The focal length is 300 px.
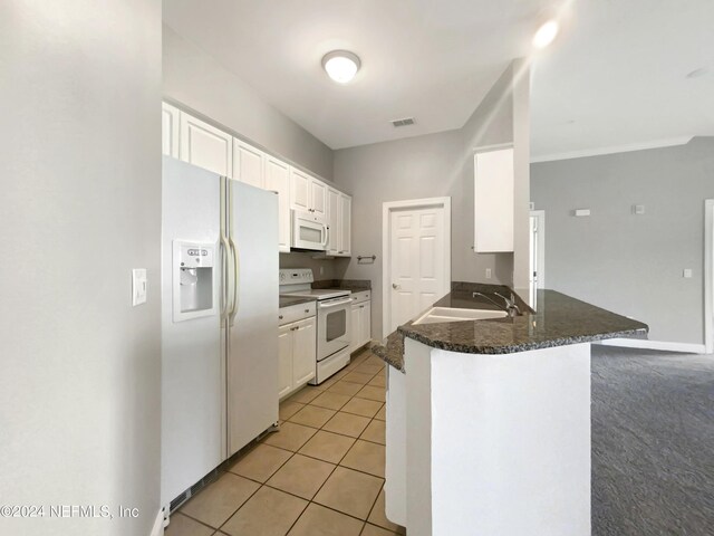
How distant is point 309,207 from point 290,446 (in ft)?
7.91

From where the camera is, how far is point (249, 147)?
267cm

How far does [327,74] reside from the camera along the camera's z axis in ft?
8.93

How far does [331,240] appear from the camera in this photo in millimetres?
3895

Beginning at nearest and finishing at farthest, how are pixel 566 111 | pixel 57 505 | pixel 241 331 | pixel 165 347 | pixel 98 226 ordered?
pixel 57 505
pixel 98 226
pixel 165 347
pixel 241 331
pixel 566 111

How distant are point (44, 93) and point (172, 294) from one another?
3.30 ft

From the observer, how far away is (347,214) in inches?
170

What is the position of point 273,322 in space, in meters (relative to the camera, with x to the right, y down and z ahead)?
(-0.60, 0.39, 2.15)

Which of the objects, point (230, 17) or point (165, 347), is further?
point (230, 17)

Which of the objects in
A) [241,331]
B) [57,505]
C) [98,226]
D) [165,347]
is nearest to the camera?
[57,505]

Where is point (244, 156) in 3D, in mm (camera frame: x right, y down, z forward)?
(-988, -978, 2611)

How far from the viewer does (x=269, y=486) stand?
1.66 metres

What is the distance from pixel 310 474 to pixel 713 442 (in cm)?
270

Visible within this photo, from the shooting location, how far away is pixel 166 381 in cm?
143

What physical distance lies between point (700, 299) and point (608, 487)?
4.11m

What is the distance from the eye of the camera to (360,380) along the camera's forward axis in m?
3.17

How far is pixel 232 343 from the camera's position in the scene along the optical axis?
182cm

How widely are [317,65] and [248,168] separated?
1.10 metres

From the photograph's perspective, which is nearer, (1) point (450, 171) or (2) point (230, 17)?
(2) point (230, 17)

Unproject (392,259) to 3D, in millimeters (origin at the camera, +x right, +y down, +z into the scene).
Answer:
(505, -120, 4258)

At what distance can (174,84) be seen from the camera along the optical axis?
7.39 feet

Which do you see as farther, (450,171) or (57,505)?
(450,171)

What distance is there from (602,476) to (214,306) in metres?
2.46
